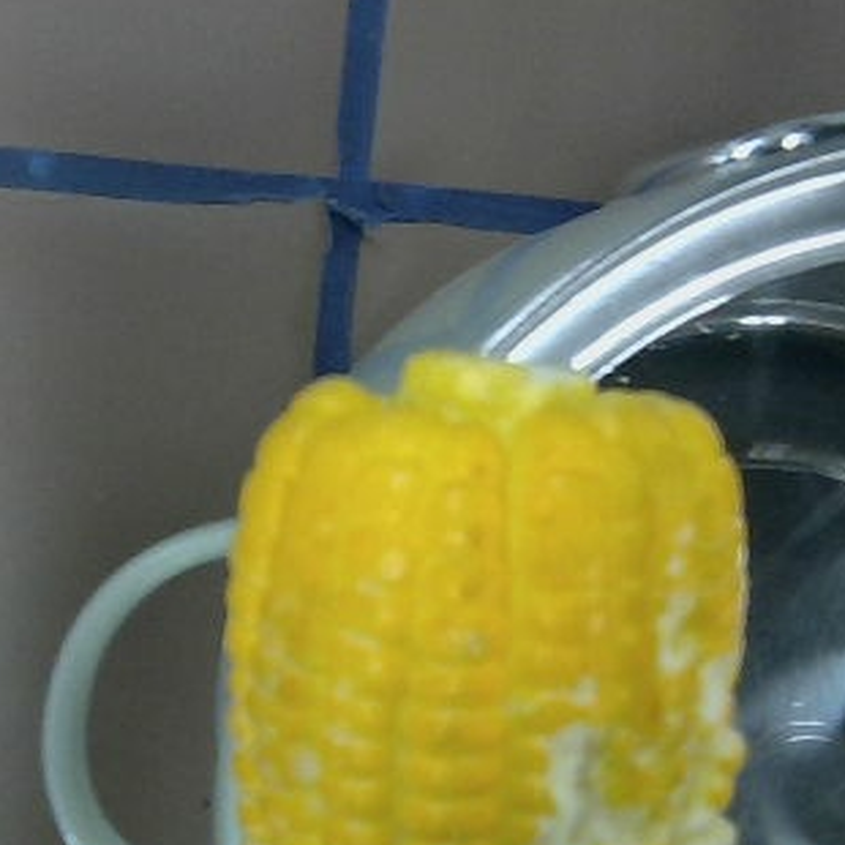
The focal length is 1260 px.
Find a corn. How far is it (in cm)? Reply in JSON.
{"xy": [486, 639], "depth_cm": 11.8}
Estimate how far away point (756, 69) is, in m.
0.34
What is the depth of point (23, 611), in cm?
33.1
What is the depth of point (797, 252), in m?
0.21
